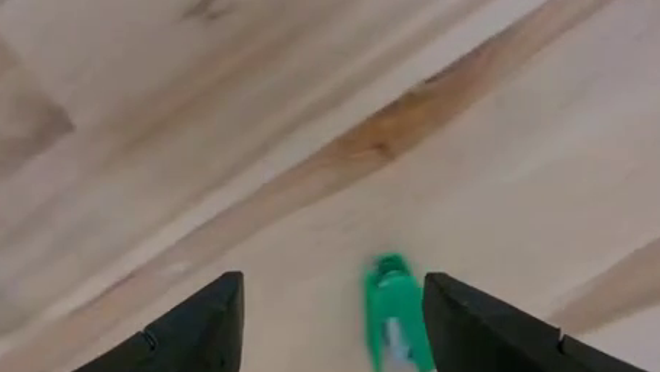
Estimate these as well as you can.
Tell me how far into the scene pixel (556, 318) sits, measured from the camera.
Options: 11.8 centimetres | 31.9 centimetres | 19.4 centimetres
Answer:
19.4 centimetres
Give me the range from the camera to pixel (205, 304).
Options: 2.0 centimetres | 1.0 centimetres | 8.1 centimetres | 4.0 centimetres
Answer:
8.1 centimetres
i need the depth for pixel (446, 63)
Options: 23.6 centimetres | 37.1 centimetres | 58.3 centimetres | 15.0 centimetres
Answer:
15.0 centimetres
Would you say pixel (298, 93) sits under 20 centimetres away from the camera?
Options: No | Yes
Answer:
Yes
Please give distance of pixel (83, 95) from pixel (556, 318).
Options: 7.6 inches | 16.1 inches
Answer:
7.6 inches
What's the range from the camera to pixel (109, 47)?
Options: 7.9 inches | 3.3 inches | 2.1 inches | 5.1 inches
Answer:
5.1 inches
